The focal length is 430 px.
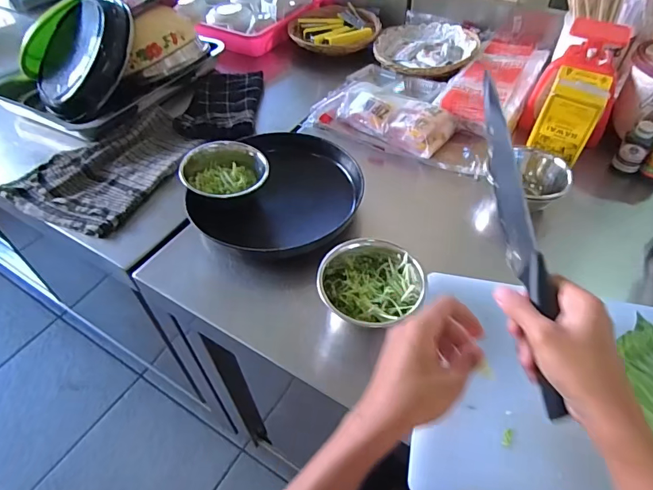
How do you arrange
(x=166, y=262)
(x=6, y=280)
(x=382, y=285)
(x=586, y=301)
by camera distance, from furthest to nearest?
(x=6, y=280), (x=166, y=262), (x=382, y=285), (x=586, y=301)

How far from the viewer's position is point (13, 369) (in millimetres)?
1414

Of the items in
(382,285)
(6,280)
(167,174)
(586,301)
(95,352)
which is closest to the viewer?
(586,301)

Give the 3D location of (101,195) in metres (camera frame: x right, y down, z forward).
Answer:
(-0.311, -0.070, 0.600)

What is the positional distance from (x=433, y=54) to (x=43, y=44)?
0.69 metres

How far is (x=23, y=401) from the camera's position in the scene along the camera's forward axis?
1345 mm

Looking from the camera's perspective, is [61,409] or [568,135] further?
[61,409]

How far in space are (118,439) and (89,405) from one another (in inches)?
6.00

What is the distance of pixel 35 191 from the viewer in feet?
1.98

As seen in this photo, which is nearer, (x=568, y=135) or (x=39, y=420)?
(x=568, y=135)

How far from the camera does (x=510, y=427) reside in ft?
1.24

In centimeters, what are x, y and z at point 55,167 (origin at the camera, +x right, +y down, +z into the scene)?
(-39.5, -11.5, 63.5)

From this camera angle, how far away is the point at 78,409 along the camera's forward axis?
130.3 centimetres

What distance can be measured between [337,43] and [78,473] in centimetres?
126.4

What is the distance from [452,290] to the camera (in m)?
0.46

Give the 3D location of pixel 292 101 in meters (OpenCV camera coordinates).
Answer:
(-0.063, -0.265, 0.779)

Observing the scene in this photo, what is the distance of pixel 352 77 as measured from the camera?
2.608 ft

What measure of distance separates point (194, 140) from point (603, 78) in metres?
0.59

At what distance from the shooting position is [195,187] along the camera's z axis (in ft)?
1.84

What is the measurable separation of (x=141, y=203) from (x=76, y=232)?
8.5cm

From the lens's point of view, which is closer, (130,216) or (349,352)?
(349,352)

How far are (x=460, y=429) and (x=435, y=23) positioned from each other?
2.650ft

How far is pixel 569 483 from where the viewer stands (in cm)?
34.8
